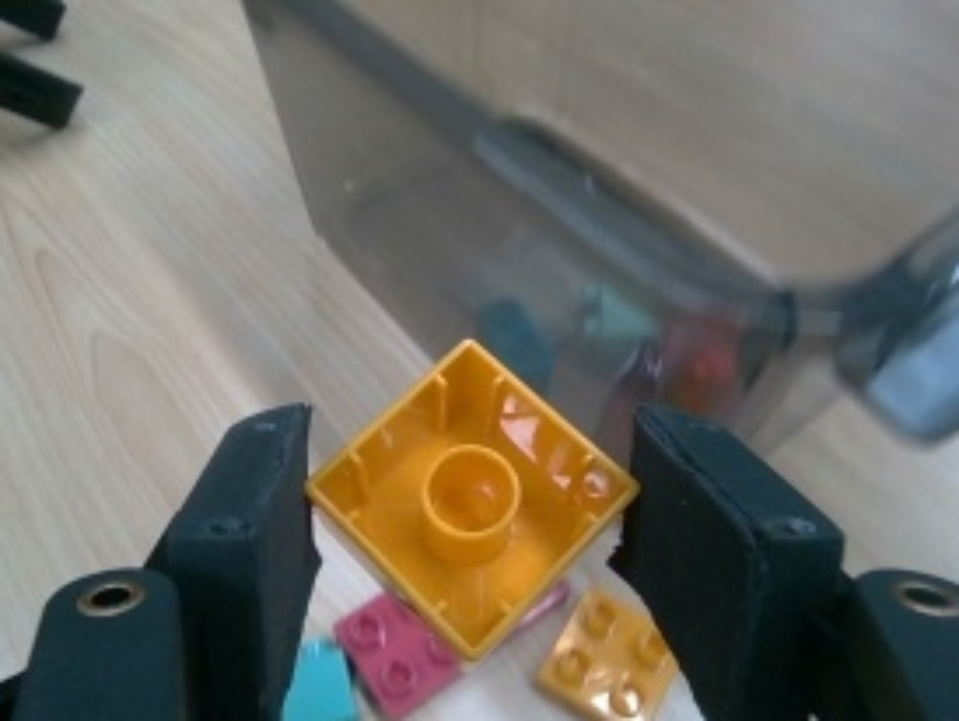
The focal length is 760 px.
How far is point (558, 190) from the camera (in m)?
0.139
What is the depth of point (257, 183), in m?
0.339
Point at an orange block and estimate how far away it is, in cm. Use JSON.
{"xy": [607, 673], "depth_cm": 20.9}
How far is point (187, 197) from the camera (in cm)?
33.7
